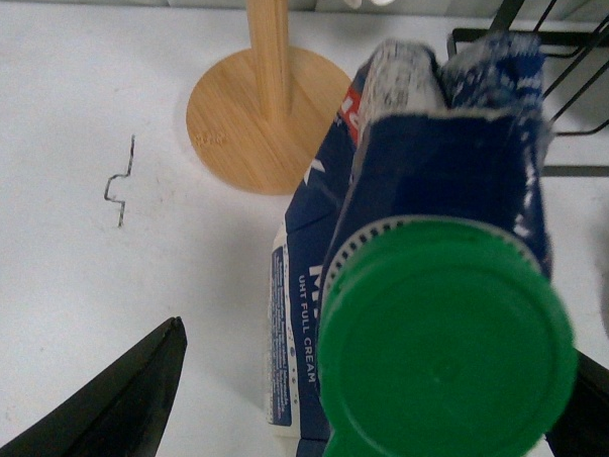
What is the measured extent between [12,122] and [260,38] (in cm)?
20.8

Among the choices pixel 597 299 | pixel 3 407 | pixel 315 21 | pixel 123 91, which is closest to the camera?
pixel 3 407

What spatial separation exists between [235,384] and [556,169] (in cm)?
26.7

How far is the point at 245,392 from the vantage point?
22.9 cm

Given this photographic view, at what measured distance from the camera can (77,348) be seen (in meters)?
0.237

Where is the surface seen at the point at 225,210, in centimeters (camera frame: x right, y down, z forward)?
(-5.3, -1.2, 27.4)

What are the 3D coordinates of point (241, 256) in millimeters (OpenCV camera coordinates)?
(-40, 18, 261)

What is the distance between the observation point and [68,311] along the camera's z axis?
24.5cm

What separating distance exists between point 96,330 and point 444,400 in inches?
9.49

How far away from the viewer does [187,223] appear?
0.883 ft

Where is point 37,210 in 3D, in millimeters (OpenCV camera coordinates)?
(-180, -12, 270)

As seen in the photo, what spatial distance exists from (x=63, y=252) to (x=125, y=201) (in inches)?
1.99

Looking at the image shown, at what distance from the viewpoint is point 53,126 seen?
29.6cm

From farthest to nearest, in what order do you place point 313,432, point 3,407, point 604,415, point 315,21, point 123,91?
point 315,21 > point 123,91 > point 3,407 > point 313,432 > point 604,415

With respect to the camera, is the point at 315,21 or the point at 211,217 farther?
the point at 315,21

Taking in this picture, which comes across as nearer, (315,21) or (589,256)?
(589,256)

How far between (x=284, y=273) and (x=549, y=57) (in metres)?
0.308

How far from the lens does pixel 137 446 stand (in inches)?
3.01

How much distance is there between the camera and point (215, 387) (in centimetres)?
23.0

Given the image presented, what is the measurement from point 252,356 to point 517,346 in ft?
0.673

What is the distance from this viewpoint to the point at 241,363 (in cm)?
23.6

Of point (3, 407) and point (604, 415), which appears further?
point (3, 407)

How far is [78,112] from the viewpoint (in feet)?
0.989
